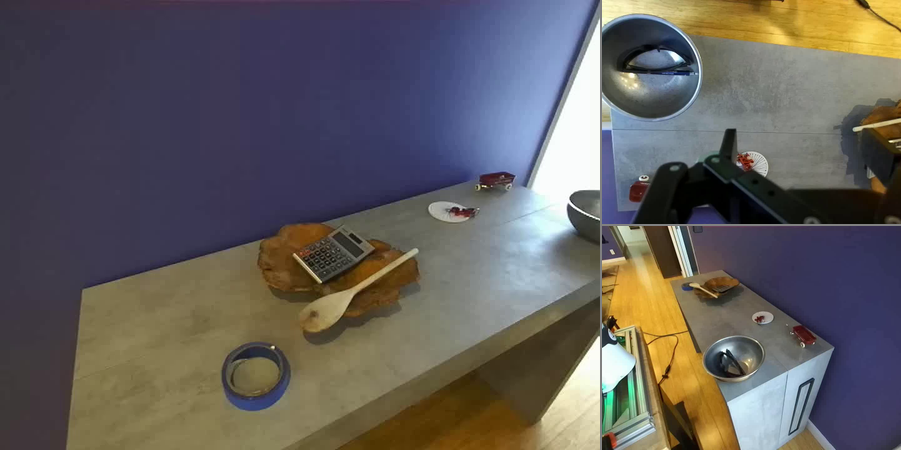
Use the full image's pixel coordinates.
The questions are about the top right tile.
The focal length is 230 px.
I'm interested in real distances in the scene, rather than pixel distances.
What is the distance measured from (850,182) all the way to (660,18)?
66.8 cm

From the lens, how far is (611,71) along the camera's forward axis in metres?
0.456

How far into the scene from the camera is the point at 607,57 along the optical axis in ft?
1.428

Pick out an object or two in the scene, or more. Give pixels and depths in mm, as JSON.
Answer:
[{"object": "grey tabletop", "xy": [784, 74], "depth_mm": 562}, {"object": "silver bowl", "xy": [653, 104], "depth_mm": 497}]

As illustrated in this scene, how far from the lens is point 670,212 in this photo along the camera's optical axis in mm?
84

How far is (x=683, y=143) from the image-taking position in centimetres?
56.2

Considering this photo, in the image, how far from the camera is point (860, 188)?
0.712m

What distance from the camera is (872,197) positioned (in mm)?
92

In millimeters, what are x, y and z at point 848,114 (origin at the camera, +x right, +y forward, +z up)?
(269, 629, -6)

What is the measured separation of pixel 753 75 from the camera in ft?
1.799

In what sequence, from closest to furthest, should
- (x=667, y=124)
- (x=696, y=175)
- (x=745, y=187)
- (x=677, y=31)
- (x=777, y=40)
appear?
(x=745, y=187) < (x=696, y=175) < (x=677, y=31) < (x=667, y=124) < (x=777, y=40)

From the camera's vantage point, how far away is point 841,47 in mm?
1364

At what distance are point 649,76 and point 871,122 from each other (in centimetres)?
56.2

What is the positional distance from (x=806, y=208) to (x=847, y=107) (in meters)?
0.601

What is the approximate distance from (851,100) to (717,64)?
14.53 inches

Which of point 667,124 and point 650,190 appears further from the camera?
point 667,124

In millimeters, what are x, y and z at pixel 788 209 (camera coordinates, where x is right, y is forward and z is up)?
(12, 75, -32)

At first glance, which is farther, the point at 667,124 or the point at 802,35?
the point at 802,35
